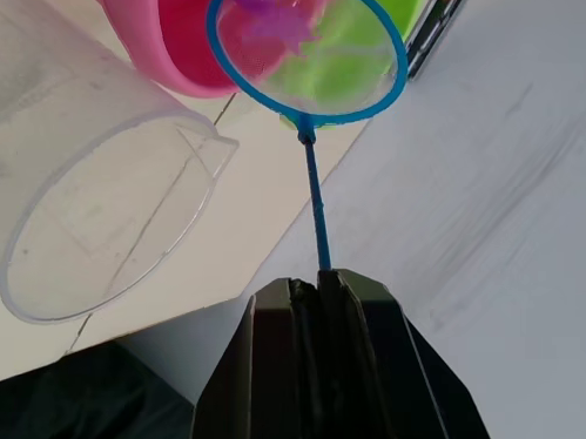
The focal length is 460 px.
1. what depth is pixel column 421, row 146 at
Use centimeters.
About 68.8 centimeters
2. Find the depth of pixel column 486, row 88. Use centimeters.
About 66.2 centimeters
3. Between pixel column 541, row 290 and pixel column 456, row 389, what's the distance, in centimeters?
About 67.0 centimeters
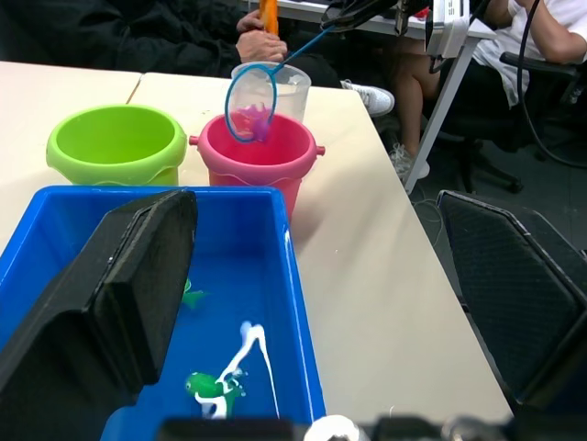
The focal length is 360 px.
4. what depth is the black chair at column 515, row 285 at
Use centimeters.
About 6.7 centimeters
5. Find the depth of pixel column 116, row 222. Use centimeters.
About 6.9 centimeters
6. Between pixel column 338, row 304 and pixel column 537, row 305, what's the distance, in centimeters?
About 25.8 centimeters
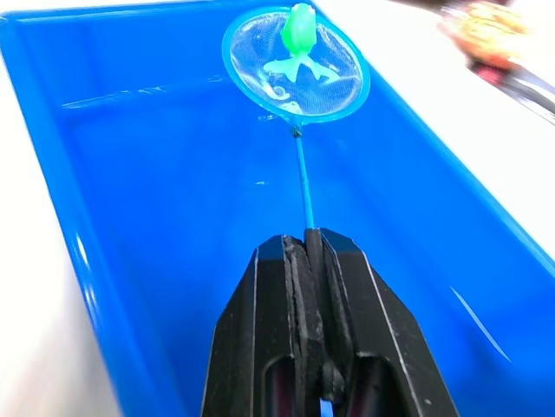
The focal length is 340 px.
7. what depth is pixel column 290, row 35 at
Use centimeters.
About 16.6 centimeters
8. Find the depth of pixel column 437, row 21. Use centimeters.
About 45.2 centimeters
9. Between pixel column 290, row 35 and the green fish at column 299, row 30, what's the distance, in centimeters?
About 0.5 centimeters
